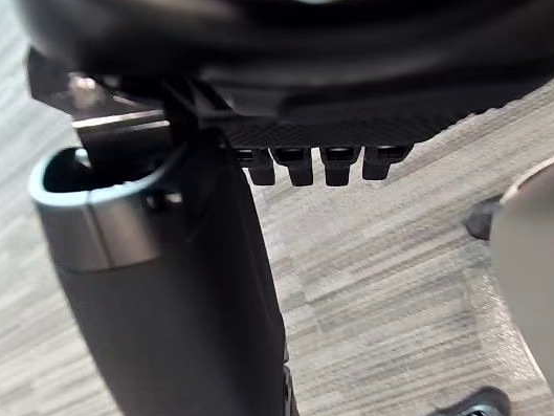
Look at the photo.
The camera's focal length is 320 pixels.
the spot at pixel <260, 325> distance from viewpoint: 7 cm.
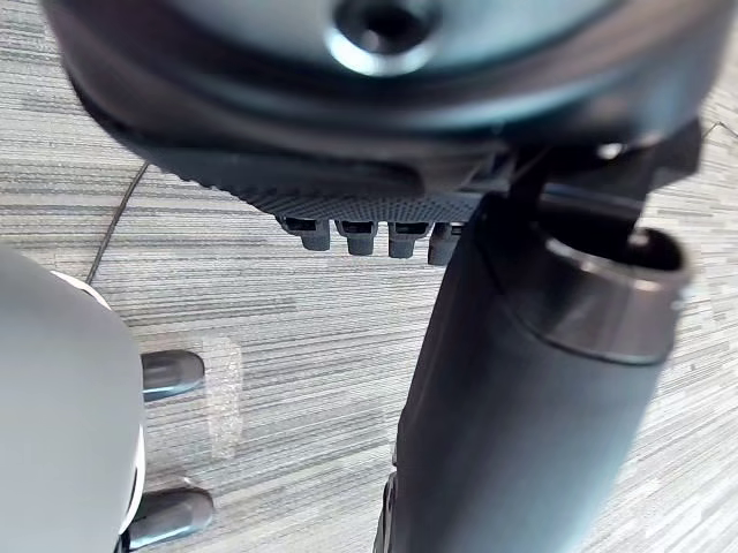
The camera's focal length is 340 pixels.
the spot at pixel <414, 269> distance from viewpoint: 70 cm.
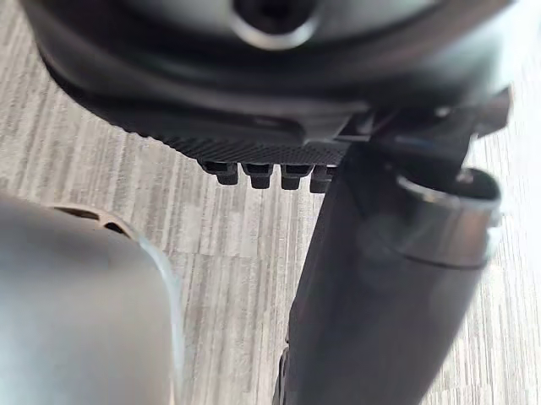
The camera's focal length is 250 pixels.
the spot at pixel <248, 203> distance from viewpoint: 62 cm.
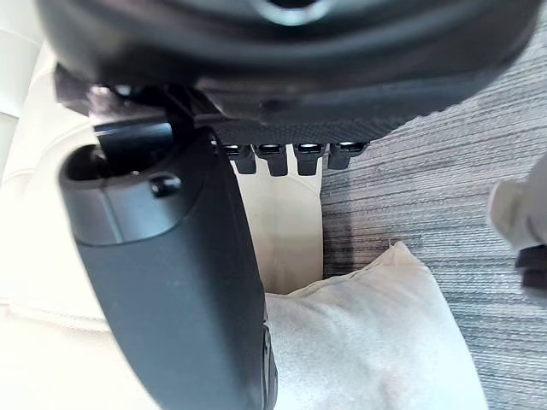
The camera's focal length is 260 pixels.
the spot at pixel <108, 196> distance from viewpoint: 4 cm.
